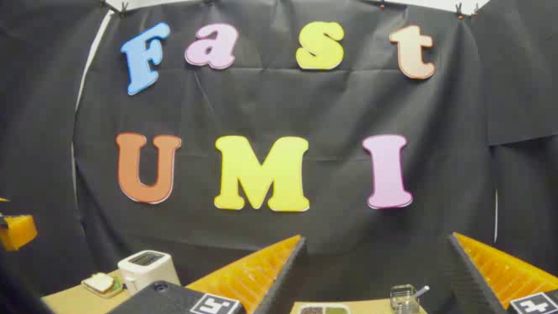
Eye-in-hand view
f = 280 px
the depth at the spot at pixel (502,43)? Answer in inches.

28.4

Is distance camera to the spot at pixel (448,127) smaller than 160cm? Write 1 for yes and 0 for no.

1

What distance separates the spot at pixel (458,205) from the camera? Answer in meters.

0.827

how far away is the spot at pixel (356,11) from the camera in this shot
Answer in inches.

42.8

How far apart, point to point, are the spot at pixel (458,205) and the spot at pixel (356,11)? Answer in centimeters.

109.9

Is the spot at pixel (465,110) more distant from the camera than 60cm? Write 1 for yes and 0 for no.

1

